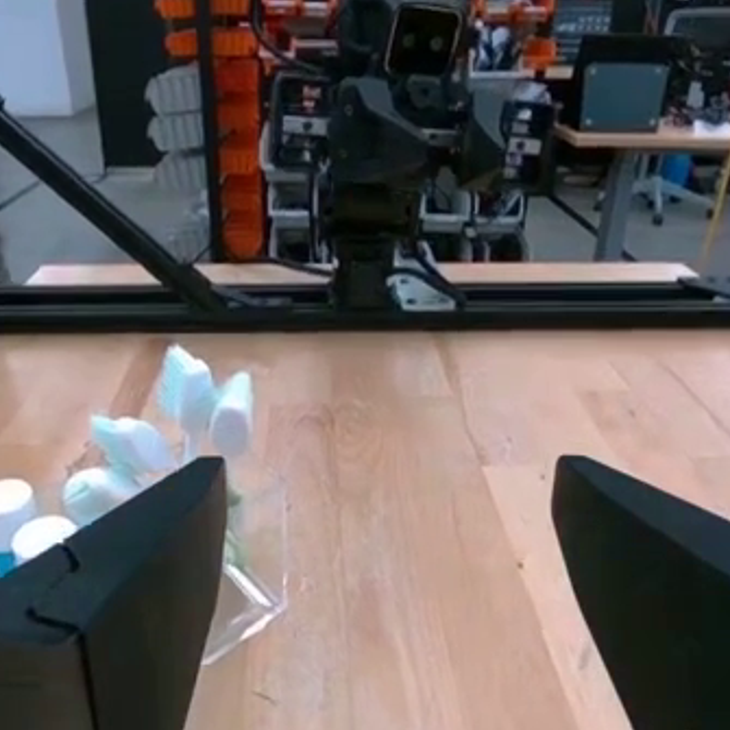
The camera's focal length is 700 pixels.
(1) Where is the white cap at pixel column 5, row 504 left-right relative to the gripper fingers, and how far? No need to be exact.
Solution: left by 13 centimetres
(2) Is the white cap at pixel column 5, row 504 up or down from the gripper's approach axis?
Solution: down
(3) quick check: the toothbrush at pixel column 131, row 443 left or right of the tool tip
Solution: left
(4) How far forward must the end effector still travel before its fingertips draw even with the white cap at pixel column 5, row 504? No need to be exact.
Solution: ~13 centimetres
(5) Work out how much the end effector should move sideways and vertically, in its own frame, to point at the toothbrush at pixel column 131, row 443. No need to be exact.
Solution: left by 7 centimetres, then down by 4 centimetres
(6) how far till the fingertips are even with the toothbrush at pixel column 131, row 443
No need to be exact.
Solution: ~9 centimetres
